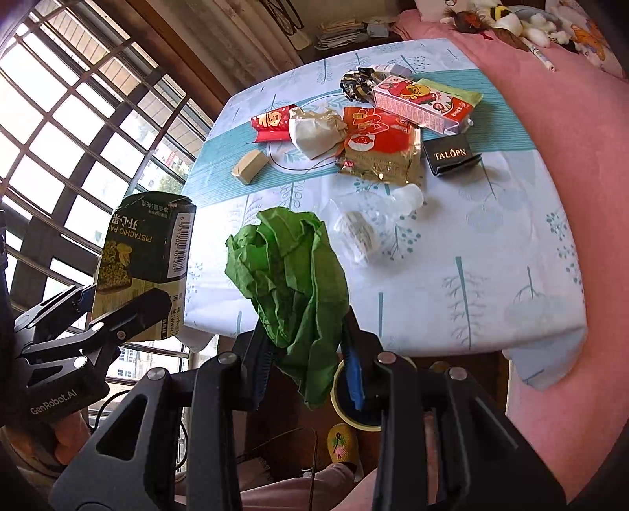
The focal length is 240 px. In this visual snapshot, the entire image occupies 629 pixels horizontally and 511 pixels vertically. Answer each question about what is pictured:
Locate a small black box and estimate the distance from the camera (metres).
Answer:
(450, 154), 0.232 metres

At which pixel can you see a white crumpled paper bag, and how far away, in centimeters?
(319, 131), 29.6 centimeters

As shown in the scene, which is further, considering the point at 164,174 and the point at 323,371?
the point at 164,174

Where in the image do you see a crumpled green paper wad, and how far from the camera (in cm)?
(291, 287), 9.5 cm

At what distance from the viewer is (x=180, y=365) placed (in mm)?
758

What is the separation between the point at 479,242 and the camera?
19.9cm

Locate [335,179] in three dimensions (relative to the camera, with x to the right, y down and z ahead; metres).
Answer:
(0.038, -0.087, 0.313)

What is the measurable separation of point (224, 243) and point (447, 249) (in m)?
0.301

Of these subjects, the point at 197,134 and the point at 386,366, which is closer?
the point at 386,366

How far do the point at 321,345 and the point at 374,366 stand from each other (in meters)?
0.025

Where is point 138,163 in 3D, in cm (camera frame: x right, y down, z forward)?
(-63.4, -31.0, 72.0)

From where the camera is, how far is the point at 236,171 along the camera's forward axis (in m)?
0.387

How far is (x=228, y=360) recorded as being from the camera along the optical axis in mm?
74

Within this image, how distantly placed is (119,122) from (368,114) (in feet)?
2.972

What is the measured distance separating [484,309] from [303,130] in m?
0.295

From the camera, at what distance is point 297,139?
0.308 m

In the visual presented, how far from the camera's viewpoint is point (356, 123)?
32.4 centimetres

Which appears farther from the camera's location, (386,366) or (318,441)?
(318,441)

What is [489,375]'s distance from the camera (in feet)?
1.857

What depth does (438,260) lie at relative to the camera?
21.3 centimetres

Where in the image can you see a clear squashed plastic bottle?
[374, 224]
